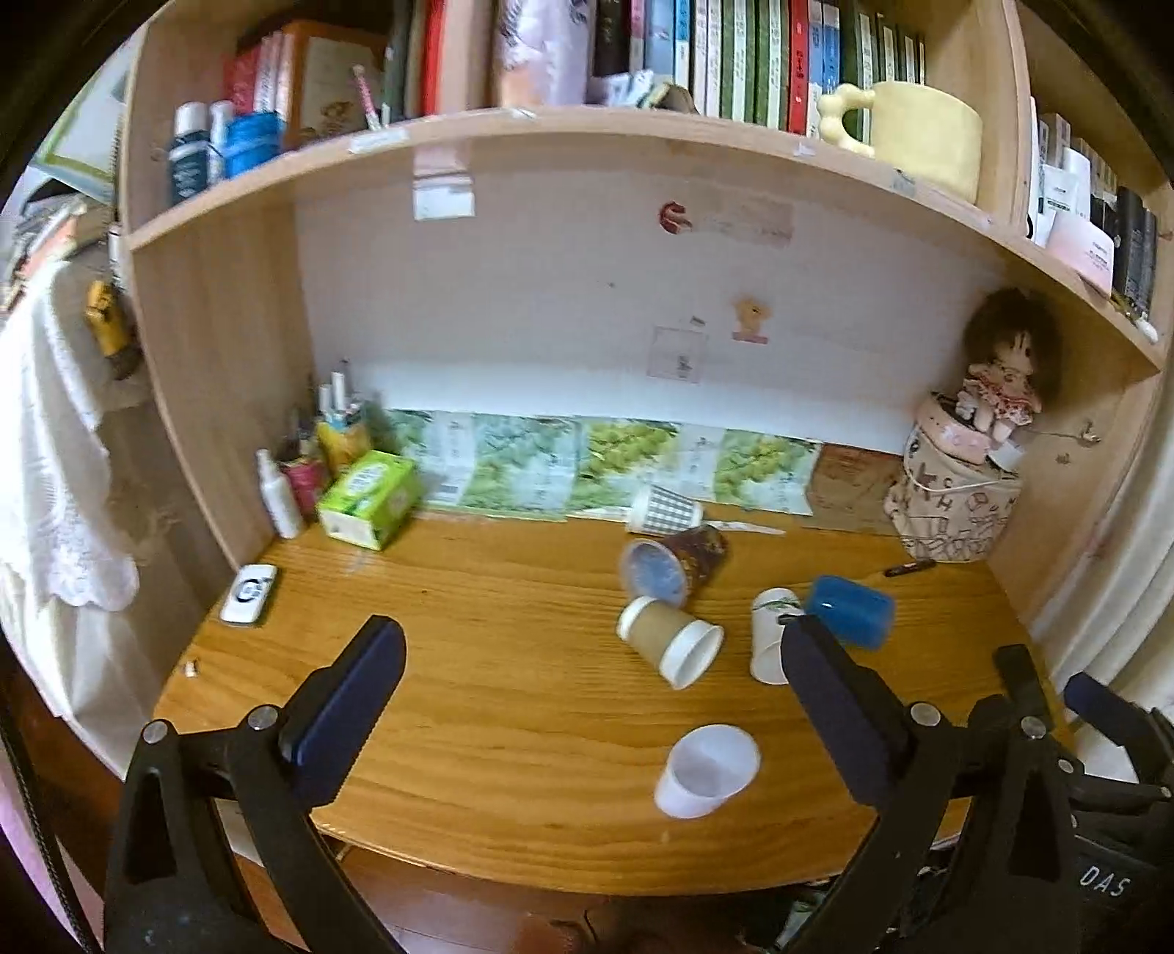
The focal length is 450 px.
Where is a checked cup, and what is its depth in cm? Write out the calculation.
Location: (662, 508)
Opposite edges: (630, 507), (702, 518)
Span in the image = √((702 - 630)² + (518 - 507)²) = 73 px
Physical span ≈ 9.1 cm
Depth = focal length × physical span / span in the image = 450 × 9.1 / 73 = 56.1 cm
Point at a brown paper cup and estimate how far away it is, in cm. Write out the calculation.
Location: (670, 641)
Opposite edges: (653, 669), (680, 609)
Span in the image = √((680 - 653)² + (669 - 609)²) = 66 px
Physical span ≈ 6.1 cm
Depth = focal length × physical span / span in the image = 450 × 6.1 / 66 = 41.6 cm
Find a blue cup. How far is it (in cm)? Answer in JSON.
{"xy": [852, 610], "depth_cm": 41.7}
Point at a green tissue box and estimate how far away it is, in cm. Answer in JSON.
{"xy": [369, 500], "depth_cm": 51.3}
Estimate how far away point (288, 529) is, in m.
0.53
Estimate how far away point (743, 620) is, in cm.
47.0
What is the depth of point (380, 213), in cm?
46.4
